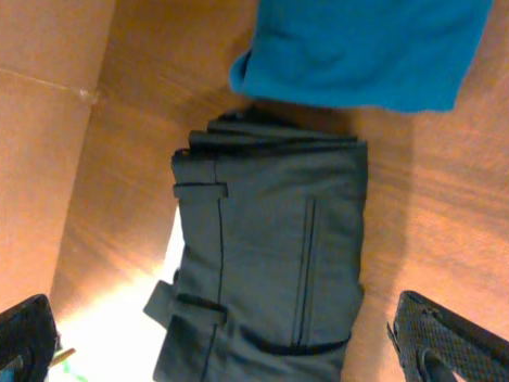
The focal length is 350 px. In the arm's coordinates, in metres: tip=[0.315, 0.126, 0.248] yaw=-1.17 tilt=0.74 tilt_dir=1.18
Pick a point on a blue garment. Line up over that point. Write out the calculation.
Blue garment: pixel (368, 46)
Where the gripper would land: (383, 237)
Offset right in the image ≈ -0.002 m
Offset up in the image ≈ 0.157 m
Image right, in the arm's axes = (cos(yaw), sin(yaw)) = (cos(-1.17), sin(-1.17)) = (0.390, -0.921)
Image up, in the arm's axes = (-sin(yaw), cos(yaw)) = (0.921, 0.390)
Move = offset right × image right + offset up × image up = -0.002 × (0.390, -0.921) + 0.157 × (0.921, 0.390) = (0.144, 0.063) m
Goal = tip + move = (0.315, 0.126) + (0.144, 0.063) = (0.459, 0.189) m
Length of the move = √(0.144² + 0.063²) = 0.157 m
Lined up already (within 0.02 m)? 0.157 ≥ 0.02, so no
